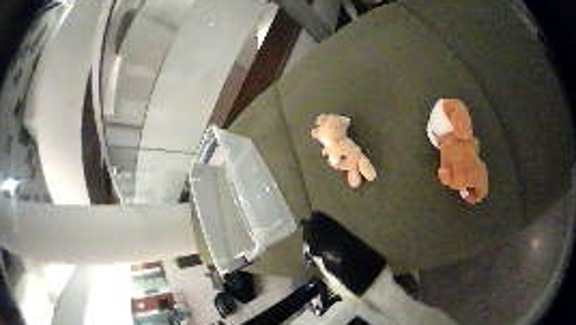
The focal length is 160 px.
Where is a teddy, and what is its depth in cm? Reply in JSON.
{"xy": [344, 153], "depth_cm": 33.2}
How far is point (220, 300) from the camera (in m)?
1.610
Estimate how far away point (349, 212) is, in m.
0.396
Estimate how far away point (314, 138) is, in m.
0.474
